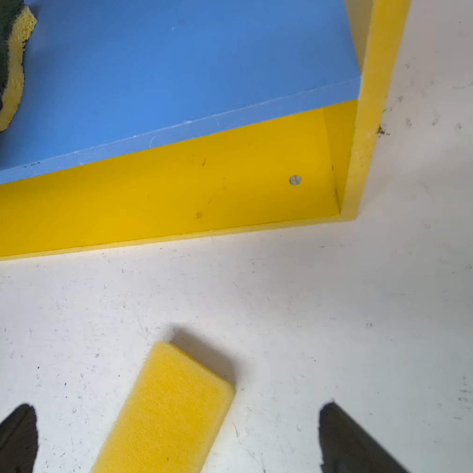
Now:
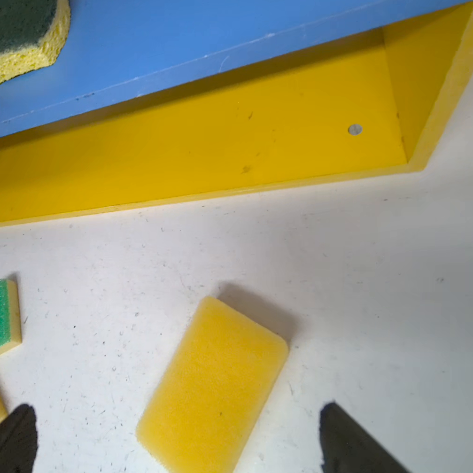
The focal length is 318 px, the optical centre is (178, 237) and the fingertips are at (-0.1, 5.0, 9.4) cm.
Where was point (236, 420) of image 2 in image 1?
[181, 465]
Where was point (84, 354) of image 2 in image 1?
[47, 396]
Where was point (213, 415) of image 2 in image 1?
[160, 461]
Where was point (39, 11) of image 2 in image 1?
out of view
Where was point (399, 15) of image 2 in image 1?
[296, 110]
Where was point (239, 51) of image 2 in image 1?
[164, 134]
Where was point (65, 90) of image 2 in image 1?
[15, 156]
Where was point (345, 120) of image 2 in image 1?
[287, 171]
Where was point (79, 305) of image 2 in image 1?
[43, 345]
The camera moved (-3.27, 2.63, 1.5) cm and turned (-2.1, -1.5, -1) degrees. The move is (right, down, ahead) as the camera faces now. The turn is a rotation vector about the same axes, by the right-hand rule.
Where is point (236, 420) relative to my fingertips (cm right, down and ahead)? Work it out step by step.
Match in image 1: (181, 465)
Lens distortion: small
Corrected for the turn = (181, 465) rotated by (2.1, 1.5, 1) degrees = (185, 448)
Shift in x = 185 - 236 = -51 px
Pixels from centre = 185 - 178 = 7 px
Depth = (focal length * move right - pixels from centre * move ahead) / shift = (318 * (-3.27) - 7 * 1.5) / (-51) = (-1039.86 - 10.5) / (-51) = -1050.36 / (-51) = 20.6 cm
Right of the camera: about 3.8 cm
Down from the camera: about 11.1 cm
From the fingertips = (right, down, depth) - fingertips = (3.8, 11.1, 20.6) - (-0.1, 5.0, 9.4) = (3.9, 6.1, 11.2) cm
Between the fingers? no
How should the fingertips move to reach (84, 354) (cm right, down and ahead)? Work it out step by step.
Match in image 1: (47, 396)
Lens distortion: small
Corrected for the turn = (47, 396) rotated by (2.1, 1.5, 1) degrees = (56, 378)
Shift in x = 56 - 84 = -28 px
Pixels from centre = 56 - 178 = -122 px
Depth = (focal length * move right - pixels from centre * move ahead) / shift = (318 * (-3.27) - (-122) * 1.5) / (-28) = (-1039.86 - (-183)) / (-28) = -856.86 / (-28) = 30.6 cm
Right of the camera: about -9.0 cm
Down from the camera: about 10.6 cm
From the fingertips = (right, down, depth) - fingertips = (-9.0, 10.6, 30.6) - (-0.1, 5.0, 9.4) = (-8.9, 5.6, 21.2) cm
Between the fingers? no
